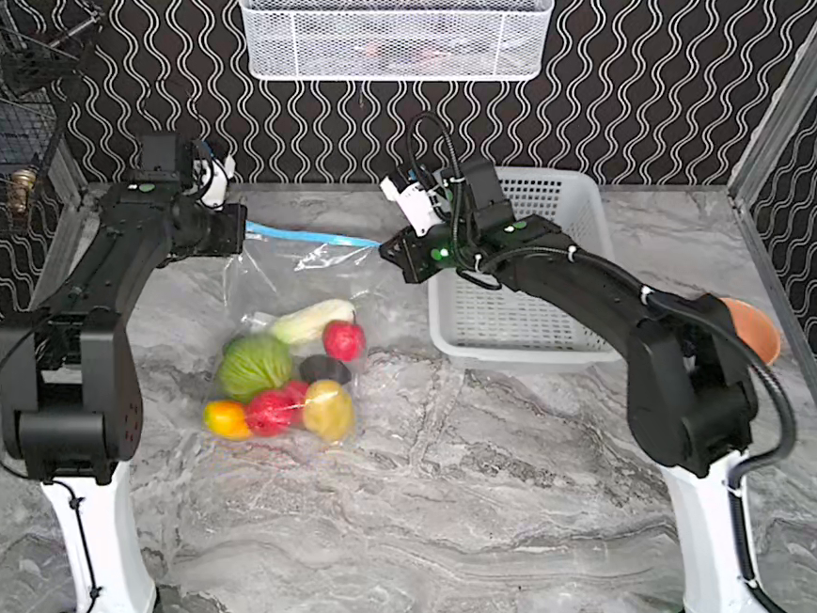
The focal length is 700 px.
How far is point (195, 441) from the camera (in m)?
0.939
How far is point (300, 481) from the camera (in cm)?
90.4
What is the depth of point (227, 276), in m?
0.965
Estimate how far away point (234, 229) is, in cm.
88.1
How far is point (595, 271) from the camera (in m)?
0.667
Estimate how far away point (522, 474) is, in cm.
91.2
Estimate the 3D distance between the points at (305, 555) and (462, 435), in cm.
25.3
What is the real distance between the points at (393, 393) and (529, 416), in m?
0.190
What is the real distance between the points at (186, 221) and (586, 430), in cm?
59.3
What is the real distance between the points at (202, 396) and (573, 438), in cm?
51.9
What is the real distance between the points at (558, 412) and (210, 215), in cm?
53.8
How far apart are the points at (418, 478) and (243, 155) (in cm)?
62.8
